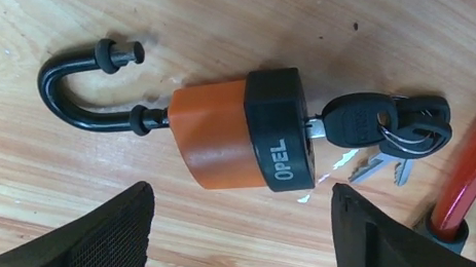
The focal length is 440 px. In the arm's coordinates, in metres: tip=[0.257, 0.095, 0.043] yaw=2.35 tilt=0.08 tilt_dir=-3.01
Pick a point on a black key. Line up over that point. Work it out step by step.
Black key: pixel (362, 111)
Where the gripper would land: (242, 182)
Offset right in the picture ≈ 0.038 m
Offset up in the picture ≈ 0.027 m
Picture right, in the arm's axes = (cos(yaw), sin(yaw)) = (cos(2.35), sin(2.35)) = (-0.703, 0.711)
Picture up, in the arm's axes = (-sin(yaw), cos(yaw)) = (-0.711, -0.703)
Move = offset right × picture right + offset up × picture up = 0.038 × (-0.703, 0.711) + 0.027 × (-0.711, -0.703) = (-0.046, 0.008) m
Target = tip + move = (0.257, 0.095) + (-0.046, 0.008) = (0.211, 0.103) m
Length of the move = √((-0.046)² + 0.008²) = 0.047 m
Lined up to begin with (within 0.02 m)? 0.047 ≥ 0.02, so no
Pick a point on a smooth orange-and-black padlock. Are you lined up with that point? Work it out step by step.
Smooth orange-and-black padlock: pixel (235, 121)
Where the gripper would land: (242, 182)
Offset right in the picture ≈ -0.002 m
Offset up in the picture ≈ 0.027 m
Picture right, in the arm's axes = (cos(yaw), sin(yaw)) = (cos(2.35), sin(2.35)) = (-0.703, 0.711)
Picture up, in the arm's axes = (-sin(yaw), cos(yaw)) = (-0.711, -0.703)
Move = offset right × picture right + offset up × picture up = -0.002 × (-0.703, 0.711) + 0.027 × (-0.711, -0.703) = (-0.018, -0.020) m
Target = tip + move = (0.257, 0.095) + (-0.018, -0.020) = (0.239, 0.075) m
Length of the move = √((-0.018)² + (-0.020)²) = 0.027 m
Lined up (within 0.02 m)? 0.027 ≥ 0.02, so no
